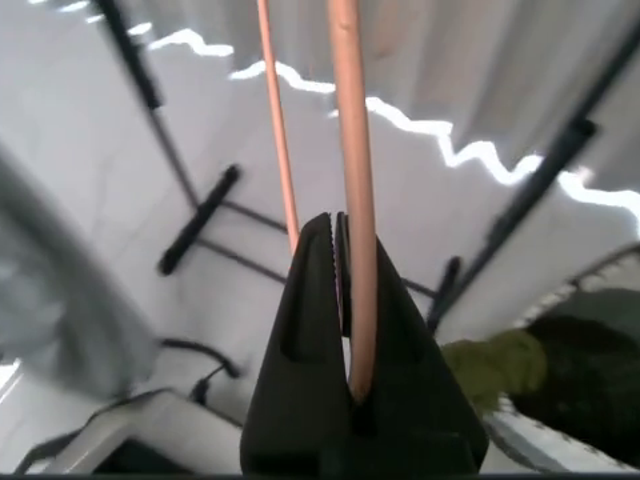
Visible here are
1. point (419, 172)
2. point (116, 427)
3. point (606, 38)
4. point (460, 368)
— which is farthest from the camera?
point (419, 172)

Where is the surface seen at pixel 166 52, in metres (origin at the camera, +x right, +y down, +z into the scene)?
(-0.598, -0.726, 1.625)

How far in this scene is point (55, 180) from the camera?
1.361 meters

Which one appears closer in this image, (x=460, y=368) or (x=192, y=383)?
(x=460, y=368)

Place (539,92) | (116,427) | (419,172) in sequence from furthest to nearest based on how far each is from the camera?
(419,172) > (539,92) > (116,427)

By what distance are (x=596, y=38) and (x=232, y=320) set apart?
1.080m

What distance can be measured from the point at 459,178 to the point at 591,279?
2.363 ft

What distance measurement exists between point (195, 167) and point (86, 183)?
36.1cm

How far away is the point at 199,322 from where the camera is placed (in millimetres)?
1143

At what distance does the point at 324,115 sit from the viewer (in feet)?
4.840

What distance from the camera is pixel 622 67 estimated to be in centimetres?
98.2

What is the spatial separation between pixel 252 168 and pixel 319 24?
1.577 ft

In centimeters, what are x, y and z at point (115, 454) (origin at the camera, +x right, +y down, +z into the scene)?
(-38.1, 39.8, 77.1)

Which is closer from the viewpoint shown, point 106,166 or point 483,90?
point 483,90

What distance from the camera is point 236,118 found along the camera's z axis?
1.474 metres

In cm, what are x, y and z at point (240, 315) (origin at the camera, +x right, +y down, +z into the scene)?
(-21.7, 20.4, 115.4)

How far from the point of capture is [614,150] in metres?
1.167

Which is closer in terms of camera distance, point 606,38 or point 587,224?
point 606,38

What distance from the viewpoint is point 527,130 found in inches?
47.45

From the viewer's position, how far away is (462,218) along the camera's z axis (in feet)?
4.241

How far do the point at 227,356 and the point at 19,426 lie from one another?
54.4 cm

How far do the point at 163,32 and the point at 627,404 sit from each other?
6.112 feet

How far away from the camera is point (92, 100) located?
4.976 ft
